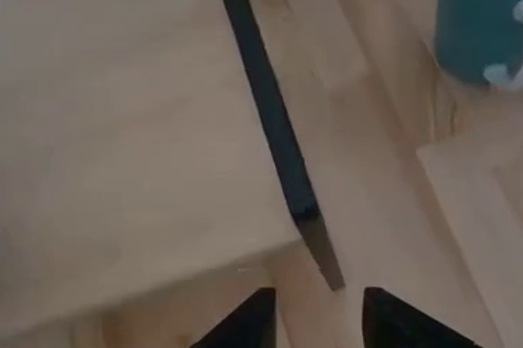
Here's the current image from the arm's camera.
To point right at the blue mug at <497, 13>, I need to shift 12 cm right and 9 cm up.
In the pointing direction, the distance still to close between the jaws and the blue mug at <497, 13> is 22 cm.
